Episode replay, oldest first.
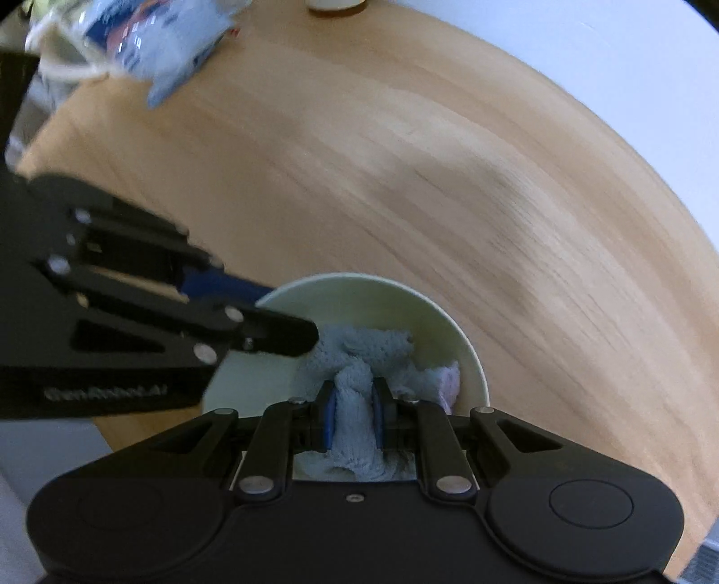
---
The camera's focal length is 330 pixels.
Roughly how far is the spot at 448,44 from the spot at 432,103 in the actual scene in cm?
10.8
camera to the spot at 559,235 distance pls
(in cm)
23.3
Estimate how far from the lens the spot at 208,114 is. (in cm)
26.3
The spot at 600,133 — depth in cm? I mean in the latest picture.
25.1
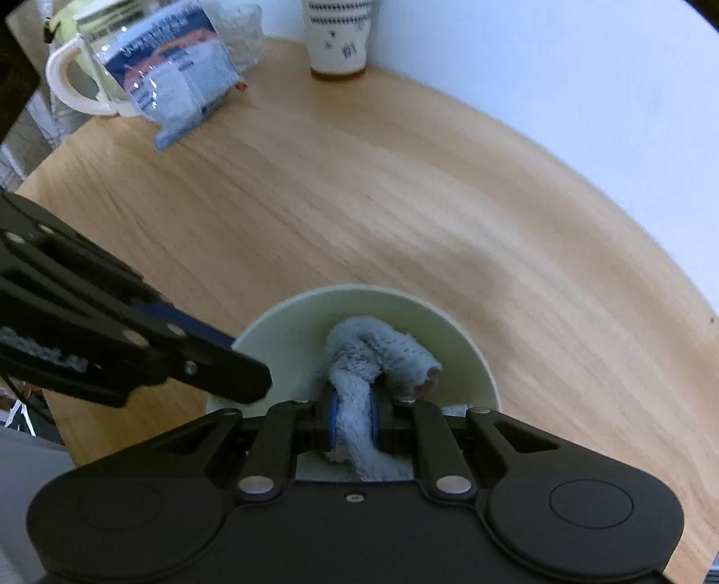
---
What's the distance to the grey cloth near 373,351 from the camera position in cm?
12.1
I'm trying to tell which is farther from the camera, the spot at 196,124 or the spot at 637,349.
spot at 196,124
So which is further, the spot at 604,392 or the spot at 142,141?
spot at 142,141
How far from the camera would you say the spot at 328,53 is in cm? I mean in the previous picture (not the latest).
27.8
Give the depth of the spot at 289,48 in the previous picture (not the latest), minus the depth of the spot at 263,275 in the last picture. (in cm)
8.6
